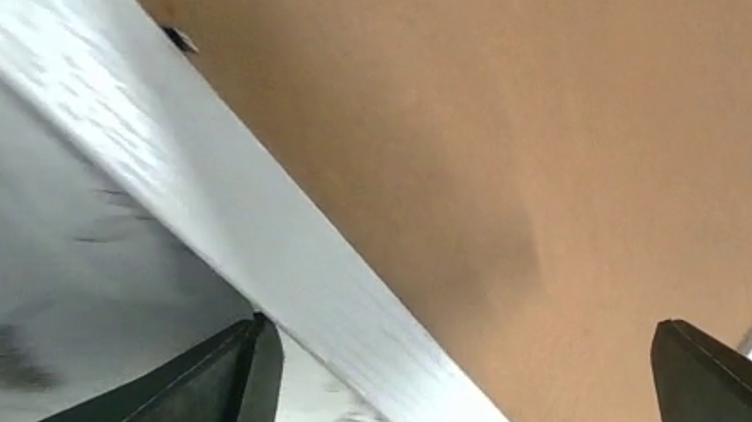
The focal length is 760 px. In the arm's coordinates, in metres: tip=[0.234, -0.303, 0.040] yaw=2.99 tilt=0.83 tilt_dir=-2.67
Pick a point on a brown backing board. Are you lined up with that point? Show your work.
Brown backing board: pixel (573, 27)
Spot straight below the gripper: (393, 284)
Offset right in the image: about 0.056 m
Offset up in the image: about 0.049 m
Image right, in the arm's axes = (cos(yaw), sin(yaw)) = (cos(2.99), sin(2.99)) = (-0.989, 0.151)
Image up, in the arm's axes = (-sin(yaw), cos(yaw)) = (-0.151, -0.989)
Move = offset right * image right + offset up * image up = 0.056 * (-0.989, 0.151) + 0.049 * (-0.151, -0.989) = (-0.063, -0.040) m
Target = tip + move = (0.234, -0.303) + (-0.063, -0.040) = (0.171, -0.343) m
Distance to move = sqrt((-0.063)^2 + (-0.040)^2) = 0.075 m
Lined up (within 0.02 m)? 0.075 >= 0.02, so no
